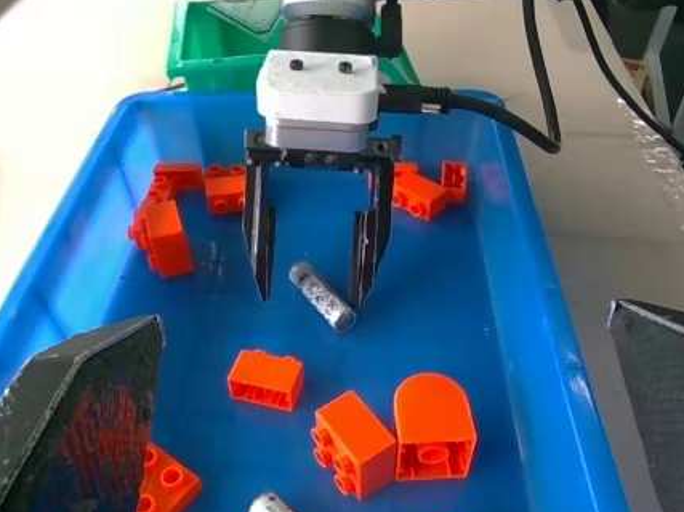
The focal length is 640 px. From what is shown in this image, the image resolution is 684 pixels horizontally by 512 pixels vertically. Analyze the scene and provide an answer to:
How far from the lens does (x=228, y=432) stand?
0.872ft

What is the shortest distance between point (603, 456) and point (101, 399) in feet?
0.563

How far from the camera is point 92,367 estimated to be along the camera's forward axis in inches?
2.84

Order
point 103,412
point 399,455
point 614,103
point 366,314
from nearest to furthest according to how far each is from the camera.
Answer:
point 103,412 < point 399,455 < point 366,314 < point 614,103

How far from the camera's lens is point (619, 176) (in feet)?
1.342

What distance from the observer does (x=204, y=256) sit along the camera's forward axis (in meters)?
0.350

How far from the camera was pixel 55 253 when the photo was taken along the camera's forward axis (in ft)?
0.933

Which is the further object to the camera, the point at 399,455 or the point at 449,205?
the point at 449,205

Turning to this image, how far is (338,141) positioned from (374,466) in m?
0.133

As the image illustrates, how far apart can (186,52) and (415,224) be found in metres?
0.183

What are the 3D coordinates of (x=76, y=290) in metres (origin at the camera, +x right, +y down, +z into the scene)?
(-0.127, 0.017, 0.300)

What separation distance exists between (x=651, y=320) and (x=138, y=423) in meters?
0.073

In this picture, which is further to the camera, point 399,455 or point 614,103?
point 614,103

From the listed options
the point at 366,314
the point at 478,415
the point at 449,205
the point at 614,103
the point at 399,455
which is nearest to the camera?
the point at 399,455

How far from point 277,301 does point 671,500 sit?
255 mm

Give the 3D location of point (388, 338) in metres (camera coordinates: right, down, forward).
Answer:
(0.022, 0.040, 0.303)

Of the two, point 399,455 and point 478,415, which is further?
point 478,415

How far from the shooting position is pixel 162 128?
38.6cm

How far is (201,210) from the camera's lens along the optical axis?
1.249 ft

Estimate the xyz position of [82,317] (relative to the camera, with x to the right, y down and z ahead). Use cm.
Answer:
(-12.6, 3.0, 30.3)

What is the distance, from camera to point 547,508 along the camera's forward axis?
0.221 m

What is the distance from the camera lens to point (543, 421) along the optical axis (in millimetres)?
234

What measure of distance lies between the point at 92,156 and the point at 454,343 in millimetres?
211
